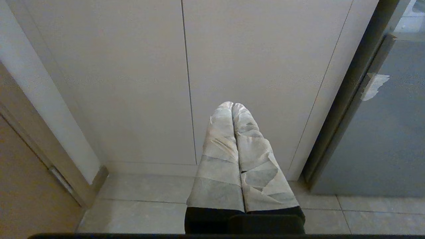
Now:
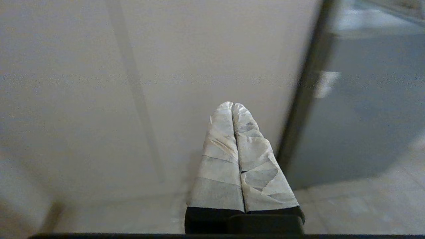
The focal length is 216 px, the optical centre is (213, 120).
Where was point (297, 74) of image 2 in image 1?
[343, 75]
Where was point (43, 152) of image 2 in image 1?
[102, 120]
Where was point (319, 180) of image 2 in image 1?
[352, 189]
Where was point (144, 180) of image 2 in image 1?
[180, 159]
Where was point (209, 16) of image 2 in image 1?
[263, 11]
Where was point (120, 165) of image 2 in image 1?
[162, 141]
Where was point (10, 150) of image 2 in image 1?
[79, 114]
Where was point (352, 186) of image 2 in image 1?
[389, 202]
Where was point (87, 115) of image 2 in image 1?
[143, 91]
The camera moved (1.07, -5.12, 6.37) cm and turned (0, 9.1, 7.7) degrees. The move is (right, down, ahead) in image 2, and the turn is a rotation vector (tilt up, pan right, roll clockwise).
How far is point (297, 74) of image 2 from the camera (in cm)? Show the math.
Same point in image 1: (343, 75)
Lens distortion: small
Corrected for the turn = (343, 75) rotated by (0, -9.1, -7.7) degrees = (294, 65)
Shift in y = 65 − 74 = -9 px, too small to triangulate
Estimated depth ≈ 80.0 cm
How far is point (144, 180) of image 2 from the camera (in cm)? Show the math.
Same point in image 1: (180, 159)
Lens distortion: small
Corrected for the turn = (180, 159) rotated by (0, -9.1, -7.7) degrees = (150, 167)
Shift in y = 167 − 180 = -13 px
Pixels from centre = 167 − 120 = 47 px
Depth = (focal length × move down − pixels from centre × move ahead) / shift = (216 × (-5.12) − 47 × 6.37) / (-13) = (-1105.92 − 299.39) / (-13) = -1405.31 / (-13) = 108.1 cm
